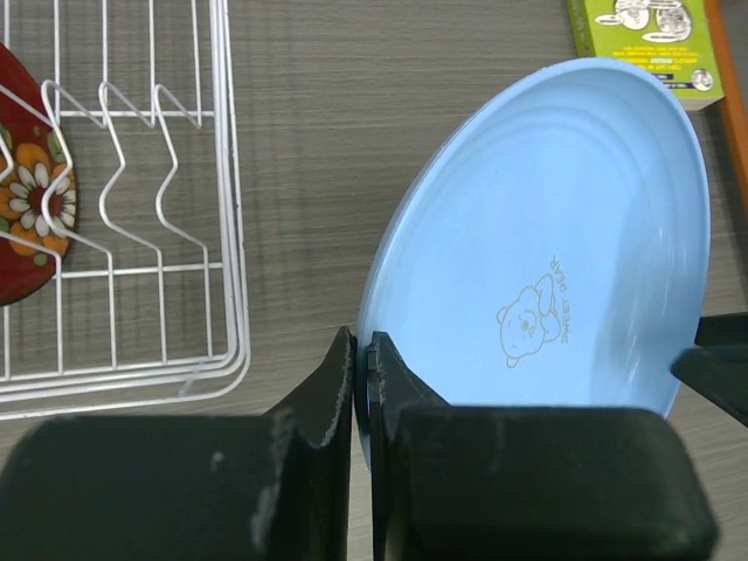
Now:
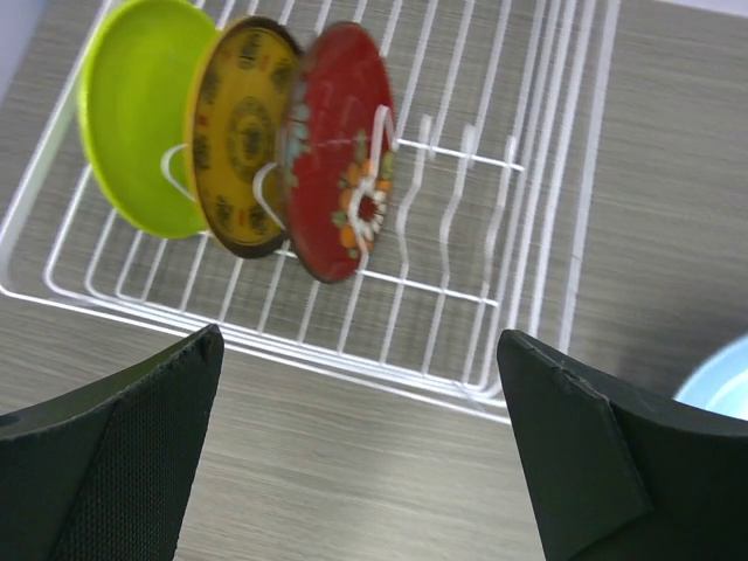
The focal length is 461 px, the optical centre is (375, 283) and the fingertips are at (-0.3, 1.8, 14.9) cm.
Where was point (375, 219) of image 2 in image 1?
[65, 210]
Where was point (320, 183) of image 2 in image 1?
out of view
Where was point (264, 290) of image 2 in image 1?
out of view
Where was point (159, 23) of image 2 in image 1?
out of view
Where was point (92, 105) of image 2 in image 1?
out of view
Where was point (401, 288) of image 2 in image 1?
[111, 280]
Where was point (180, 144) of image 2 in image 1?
out of view
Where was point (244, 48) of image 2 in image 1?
out of view
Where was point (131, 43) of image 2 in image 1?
out of view
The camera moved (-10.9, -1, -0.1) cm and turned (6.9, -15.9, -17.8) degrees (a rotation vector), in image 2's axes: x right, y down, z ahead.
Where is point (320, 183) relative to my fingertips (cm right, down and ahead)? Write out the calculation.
In image 1: out of view, so can't triangulate
Estimated depth ≈ 25.6 cm
Right of the camera = (x - centre x) * depth / focal length = (320 - 375) * 25.6 / 461 = -3.1 cm
Down from the camera = (y - centre y) * depth / focal length = (183 - 283) * 25.6 / 461 = -5.6 cm
Offset = (right, down, depth) - fingertips = (-3.1, -5.6, 25.6) - (-0.3, 1.8, 14.9) = (-2.8, -7.4, 10.7) cm
Between the fingers? no
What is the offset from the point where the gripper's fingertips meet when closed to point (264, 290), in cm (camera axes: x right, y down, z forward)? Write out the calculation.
In image 1: out of view, so can't triangulate
Estimated depth ≈ 35.5 cm
Right of the camera = (x - centre x) * depth / focal length = (264 - 375) * 35.5 / 461 = -8.5 cm
Down from the camera = (y - centre y) * depth / focal length = (290 - 283) * 35.5 / 461 = 0.5 cm
Offset = (right, down, depth) - fingertips = (-8.5, 0.5, 35.5) - (-0.3, 1.8, 14.9) = (-8.2, -1.3, 20.6) cm
Between the fingers? no
